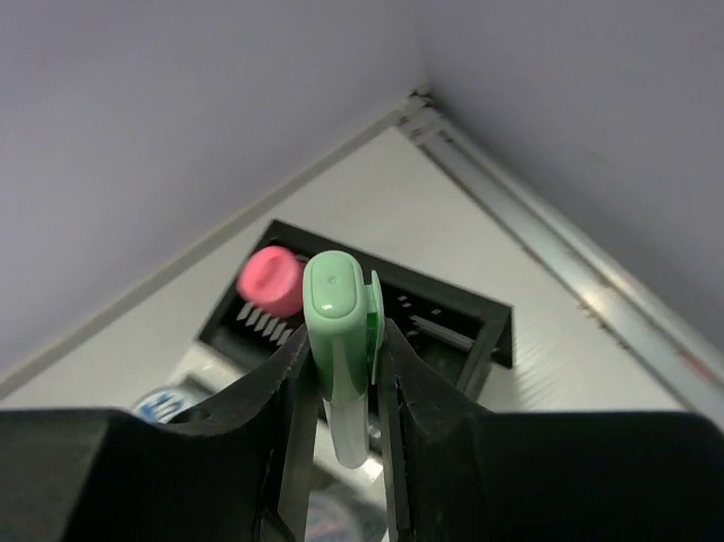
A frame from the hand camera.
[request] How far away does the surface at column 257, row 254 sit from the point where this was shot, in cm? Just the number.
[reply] 30.2
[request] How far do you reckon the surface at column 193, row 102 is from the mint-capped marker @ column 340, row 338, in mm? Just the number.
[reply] 404
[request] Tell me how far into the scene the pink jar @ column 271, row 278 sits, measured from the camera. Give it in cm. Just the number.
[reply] 29.1
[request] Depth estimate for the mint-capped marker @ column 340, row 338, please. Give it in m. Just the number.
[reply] 0.107
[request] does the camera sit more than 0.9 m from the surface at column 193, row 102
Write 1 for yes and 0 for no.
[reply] 0
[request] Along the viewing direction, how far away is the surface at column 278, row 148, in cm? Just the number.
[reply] 52.2
